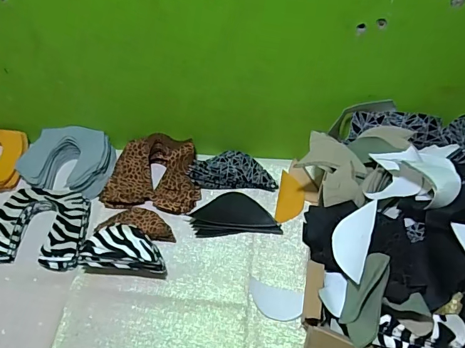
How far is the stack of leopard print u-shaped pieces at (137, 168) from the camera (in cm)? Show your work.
Endpoints: (100, 194), (201, 194)
Real size ≈ 17.2 cm
Size in the image = 201 - 100 = 101 px
Focal length ≈ 410 px
Depth = focal length · real size / size in the image = 410 · 17.2 / 101 = 69.8 cm
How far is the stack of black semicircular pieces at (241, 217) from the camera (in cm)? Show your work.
Endpoints: (189, 222), (274, 219)
Real size ≈ 13.8 cm
Size in the image = √((274 - 189)² + (222 - 219)²) = 85 px
Depth = focal length · real size / size in the image = 410 · 13.8 / 85 = 66.6 cm
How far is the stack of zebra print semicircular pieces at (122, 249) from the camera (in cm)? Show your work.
Endpoints: (79, 254), (165, 263)
Real size ≈ 12.8 cm
Size in the image = √((165 - 79)² + (263 - 254)²) = 86 px
Depth = focal length · real size / size in the image = 410 · 12.8 / 86 = 61.0 cm
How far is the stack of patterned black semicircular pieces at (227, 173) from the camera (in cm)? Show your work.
Endpoints: (189, 177), (275, 180)
Real size ≈ 15.0 cm
Size in the image = √((275 - 189)² + (180 - 177)²) = 86 px
Depth = focal length · real size / size in the image = 410 · 15.0 / 86 = 71.5 cm
